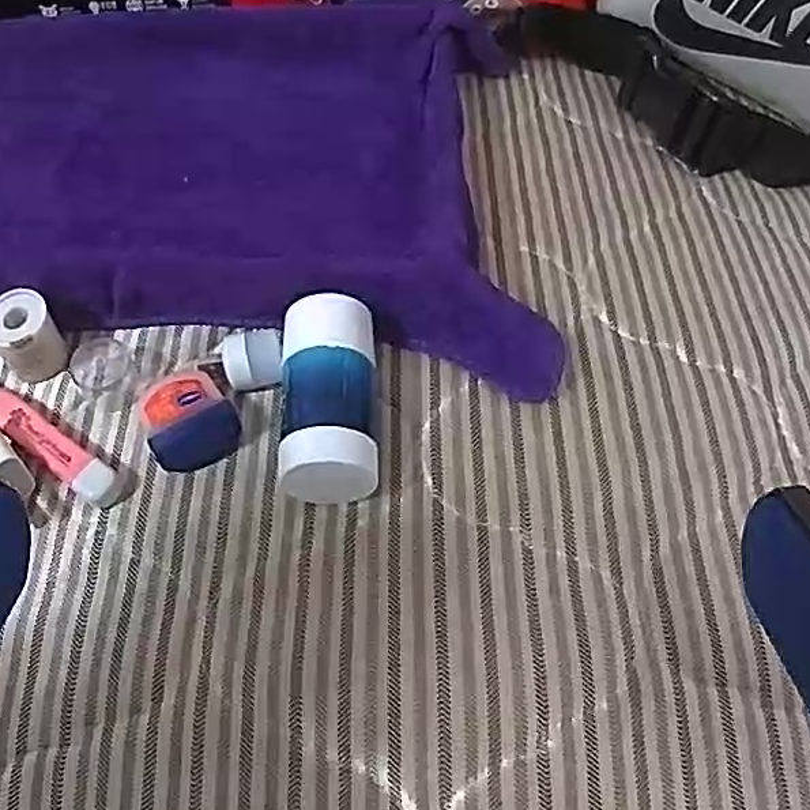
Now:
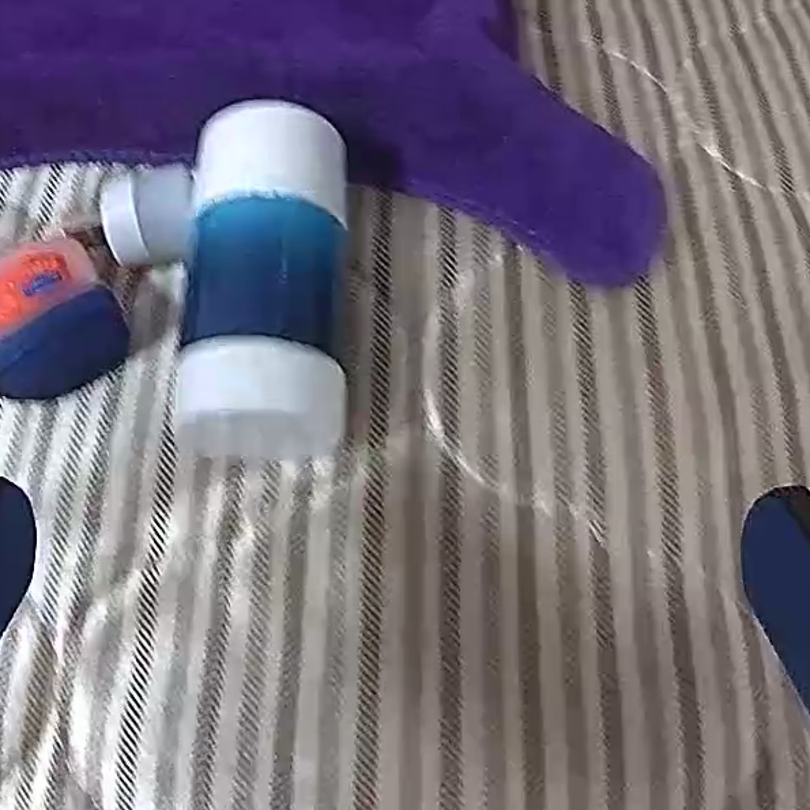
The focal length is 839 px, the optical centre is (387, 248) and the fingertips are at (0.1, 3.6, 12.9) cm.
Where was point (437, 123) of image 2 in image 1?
[427, 305]
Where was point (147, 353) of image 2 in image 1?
[251, 441]
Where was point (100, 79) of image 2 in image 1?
[220, 273]
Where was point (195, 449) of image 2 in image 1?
[287, 495]
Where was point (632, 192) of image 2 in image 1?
[548, 348]
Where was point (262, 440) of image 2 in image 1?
[329, 489]
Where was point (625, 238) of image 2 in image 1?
[543, 375]
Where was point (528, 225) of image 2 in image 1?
[484, 366]
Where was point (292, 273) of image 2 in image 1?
[349, 392]
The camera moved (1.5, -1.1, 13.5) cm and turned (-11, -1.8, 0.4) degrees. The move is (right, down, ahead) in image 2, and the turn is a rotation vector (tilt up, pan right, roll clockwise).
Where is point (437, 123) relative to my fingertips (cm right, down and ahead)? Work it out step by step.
Same point in image 1: (427, 305)
Lens distortion: too large to triangulate
Depth ~ 19.6 cm
Right of the camera = (x - centre x) * depth / focal length = (437 - 387) * 19.6 / 839 = 1.2 cm
Down from the camera = (y - centre y) * depth / focal length = (123 - 248) * 19.6 / 839 = -2.9 cm
From the fingertips = (right, down, depth) - fingertips = (1.2, -2.9, 19.6) - (0.1, 3.6, 12.9) = (1.1, -6.5, 6.7) cm
Between the fingers? no
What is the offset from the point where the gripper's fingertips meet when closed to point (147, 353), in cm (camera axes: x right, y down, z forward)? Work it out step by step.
Same point in image 1: (251, 441)
Lens distortion: small
With the camera's turn undone = (251, 441) rotated by (11, 1.8, -0.4) degrees = (282, 277)
Parallax in x = 282 - 147 = 135 px
Pixels from centre = 282 - 387 = -105 px
Depth = (focal length * move right - pixels from centre * move ahead) / parallax = (839 * 1.5 - (-105) * 13.5) / 135 = (1258.5 - (-1417.5)) / 135 = 2676 / 135 = 19.8 cm
Right of the camera ~ -5.9 cm
Down from the camera ~ 2.6 cm
From the fingertips = (right, down, depth) - fingertips = (-5.9, 2.6, 19.8) - (0.1, 3.6, 12.9) = (-6.0, -1.0, 6.9) cm
Between the fingers? no
